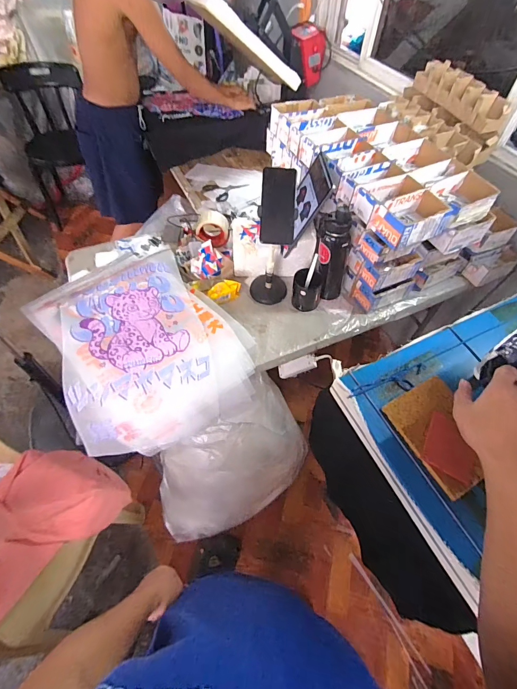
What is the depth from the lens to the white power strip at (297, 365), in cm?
101.8
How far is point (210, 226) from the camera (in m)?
1.038
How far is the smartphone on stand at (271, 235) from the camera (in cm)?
86.4
